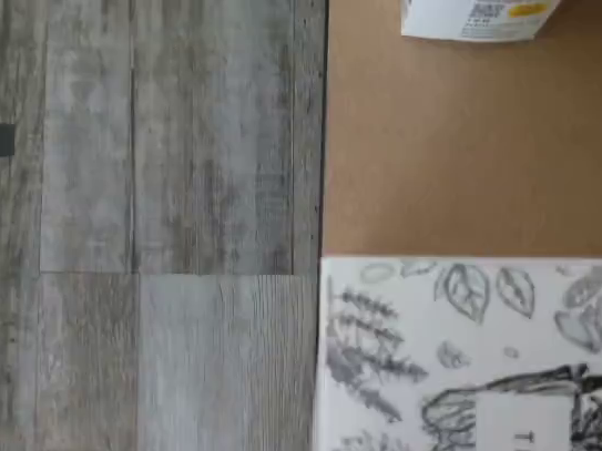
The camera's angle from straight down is 7 deg.
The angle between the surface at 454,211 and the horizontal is 0 deg.
